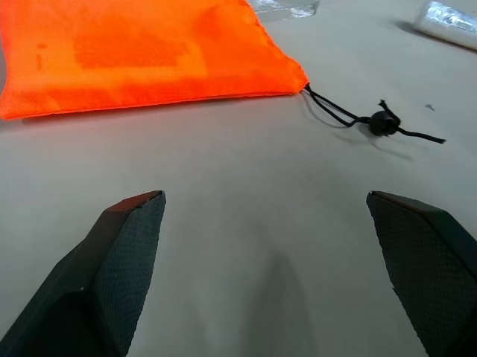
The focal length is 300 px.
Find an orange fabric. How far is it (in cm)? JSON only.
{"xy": [80, 55], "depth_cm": 17.3}
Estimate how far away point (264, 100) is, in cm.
19.8
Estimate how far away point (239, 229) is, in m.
0.128
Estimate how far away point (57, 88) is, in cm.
15.5
